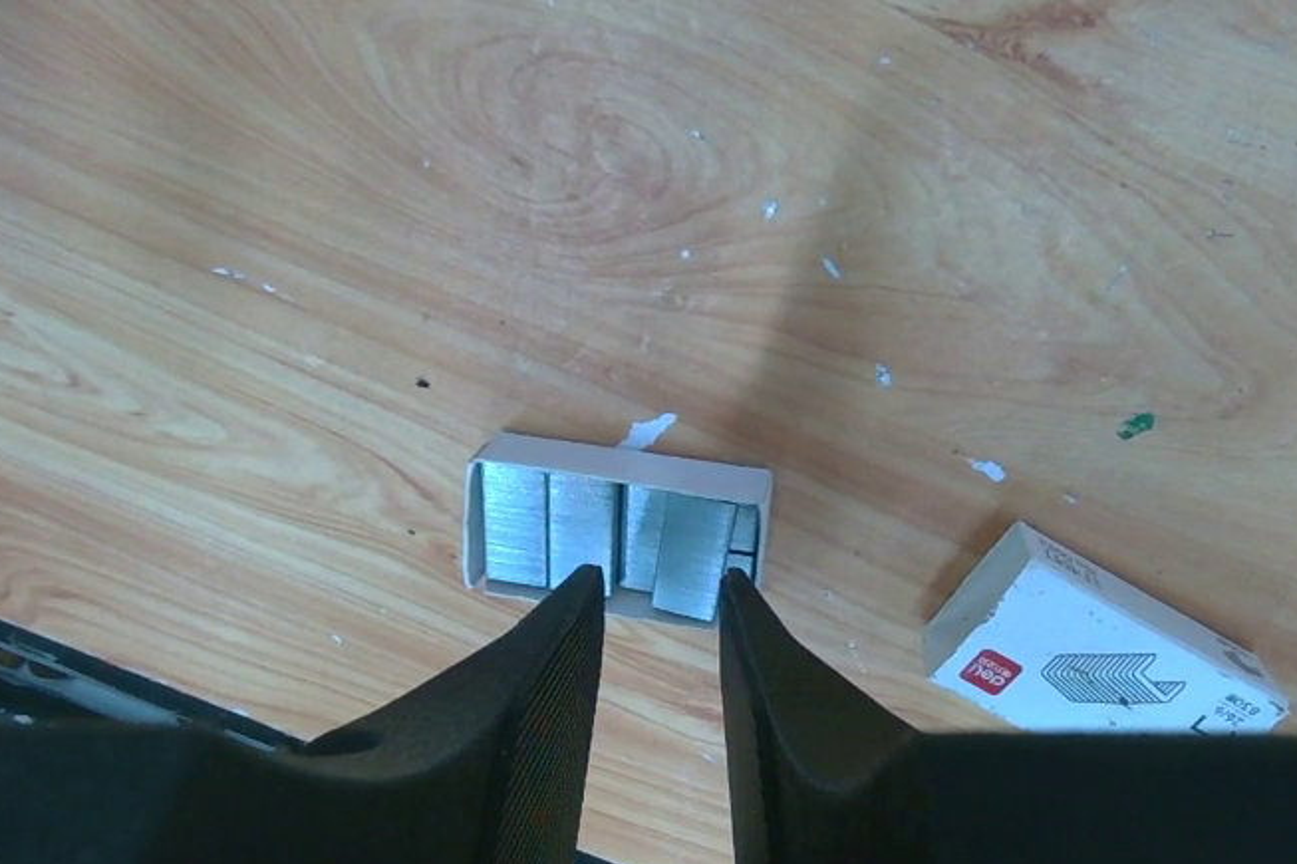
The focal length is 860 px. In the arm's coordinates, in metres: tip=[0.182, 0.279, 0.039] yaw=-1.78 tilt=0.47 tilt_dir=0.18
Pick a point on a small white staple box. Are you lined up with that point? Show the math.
Small white staple box: at (1055, 644)
Going straight down, the gripper lands at: (672, 553)
Error right in the image ~ 0.069 m
Error up in the image ~ -0.009 m
Image right, in the arm's axes = (cos(yaw), sin(yaw)) = (cos(-1.78), sin(-1.78)) = (-0.208, -0.978)
Image up, in the arm's axes = (-sin(yaw), cos(yaw)) = (0.978, -0.208)
Move = error right * image right + error up * image up = 0.069 * (-0.208, -0.978) + (-0.009) * (0.978, -0.208) = (-0.023, -0.066) m
Target = tip + move = (0.182, 0.279) + (-0.023, -0.066) = (0.159, 0.213) m
Length of the move = sqrt((-0.023)**2 + (-0.066)**2) = 0.070 m
Lined up (within 0.02 m)? 0.070 >= 0.02, so no
